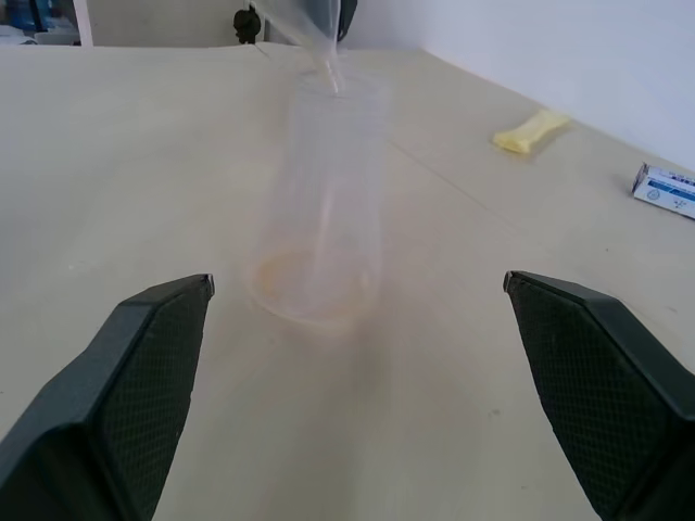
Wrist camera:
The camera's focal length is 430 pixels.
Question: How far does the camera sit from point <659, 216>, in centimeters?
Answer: Close to 48.4 centimeters.

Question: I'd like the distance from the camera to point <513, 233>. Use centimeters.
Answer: 38.7 centimeters or so.

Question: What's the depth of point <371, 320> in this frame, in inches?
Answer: I'd say 10.7 inches.

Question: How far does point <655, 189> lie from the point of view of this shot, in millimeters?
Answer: I'd say 501 millimeters.

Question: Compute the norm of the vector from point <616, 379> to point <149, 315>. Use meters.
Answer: 0.075 meters or so.

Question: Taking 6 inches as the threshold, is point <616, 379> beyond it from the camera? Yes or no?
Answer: no

